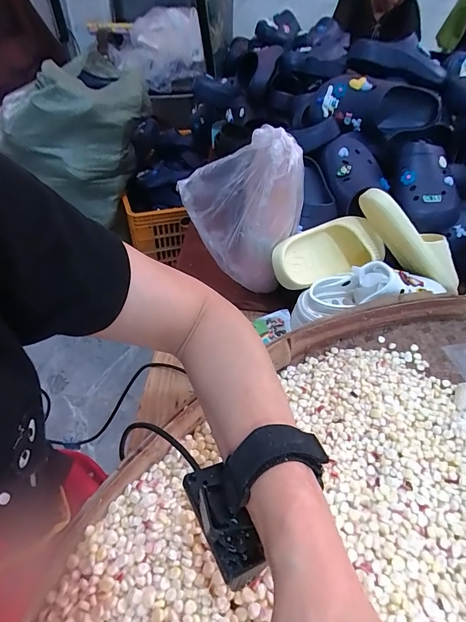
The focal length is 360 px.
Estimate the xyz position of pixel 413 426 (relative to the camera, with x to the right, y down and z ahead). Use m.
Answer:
(0.214, 0.137, 0.422)

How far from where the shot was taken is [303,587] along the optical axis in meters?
0.146

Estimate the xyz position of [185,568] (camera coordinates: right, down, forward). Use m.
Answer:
(-0.042, 0.230, 0.319)

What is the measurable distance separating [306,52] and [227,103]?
254 millimetres

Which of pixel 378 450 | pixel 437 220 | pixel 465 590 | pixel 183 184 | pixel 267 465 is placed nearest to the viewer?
pixel 267 465

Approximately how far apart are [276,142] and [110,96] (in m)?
0.846

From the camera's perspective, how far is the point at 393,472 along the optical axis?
384mm

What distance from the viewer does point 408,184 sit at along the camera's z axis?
0.672m

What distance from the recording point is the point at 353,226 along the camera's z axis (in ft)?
1.928

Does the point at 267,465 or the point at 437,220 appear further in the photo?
the point at 437,220

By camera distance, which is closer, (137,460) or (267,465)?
(267,465)

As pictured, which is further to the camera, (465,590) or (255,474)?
(465,590)

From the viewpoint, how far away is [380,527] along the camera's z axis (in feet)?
1.144

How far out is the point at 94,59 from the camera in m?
1.281

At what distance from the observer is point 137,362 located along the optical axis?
1.264 metres

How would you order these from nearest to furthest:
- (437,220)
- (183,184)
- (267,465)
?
1. (267,465)
2. (183,184)
3. (437,220)

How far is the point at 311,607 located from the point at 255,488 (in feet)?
0.196

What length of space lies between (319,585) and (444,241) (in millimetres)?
569

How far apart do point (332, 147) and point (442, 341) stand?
1.468 ft

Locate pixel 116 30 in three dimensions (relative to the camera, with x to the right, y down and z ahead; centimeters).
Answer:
(-64.2, -154.7, 197.3)

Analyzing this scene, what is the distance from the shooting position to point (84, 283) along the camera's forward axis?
21.1 cm

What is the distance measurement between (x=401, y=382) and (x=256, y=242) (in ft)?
0.924

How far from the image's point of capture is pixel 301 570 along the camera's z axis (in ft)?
0.497
